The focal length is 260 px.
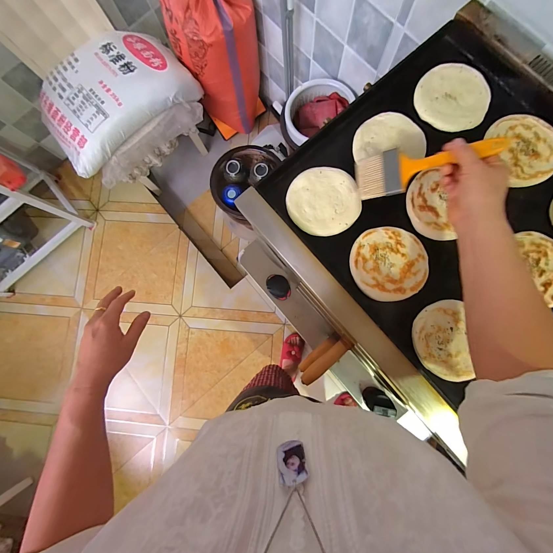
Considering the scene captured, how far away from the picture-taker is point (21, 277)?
137.6 cm

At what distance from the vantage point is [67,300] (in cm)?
146.7

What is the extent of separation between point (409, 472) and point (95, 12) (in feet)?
5.709

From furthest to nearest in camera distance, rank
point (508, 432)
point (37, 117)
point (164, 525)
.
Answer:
1. point (37, 117)
2. point (508, 432)
3. point (164, 525)

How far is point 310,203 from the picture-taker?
468mm

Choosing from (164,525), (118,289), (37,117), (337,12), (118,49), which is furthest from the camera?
(37,117)

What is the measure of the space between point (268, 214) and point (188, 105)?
3.400 ft

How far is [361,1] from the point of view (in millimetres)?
711

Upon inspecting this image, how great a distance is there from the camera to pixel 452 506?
19.5 cm

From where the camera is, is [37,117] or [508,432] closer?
[508,432]

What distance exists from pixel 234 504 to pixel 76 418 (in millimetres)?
243

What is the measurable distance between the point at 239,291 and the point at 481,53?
3.767 ft

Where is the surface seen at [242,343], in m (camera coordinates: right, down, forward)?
(-0.177, 0.351, 1.333)

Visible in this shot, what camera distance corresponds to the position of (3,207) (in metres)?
1.068

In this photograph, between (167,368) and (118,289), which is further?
(167,368)

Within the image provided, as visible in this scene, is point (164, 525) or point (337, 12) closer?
point (164, 525)

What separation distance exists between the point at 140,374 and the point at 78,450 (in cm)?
109.3

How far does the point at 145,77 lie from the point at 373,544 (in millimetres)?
1451

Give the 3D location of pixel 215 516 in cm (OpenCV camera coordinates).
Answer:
(-4.8, 19.1, 20.4)

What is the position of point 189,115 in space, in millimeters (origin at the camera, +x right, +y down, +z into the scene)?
(-400, -742, 1182)

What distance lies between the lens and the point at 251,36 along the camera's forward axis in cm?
110.0

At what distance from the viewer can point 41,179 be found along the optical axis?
4.636ft

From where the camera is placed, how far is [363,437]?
279 millimetres
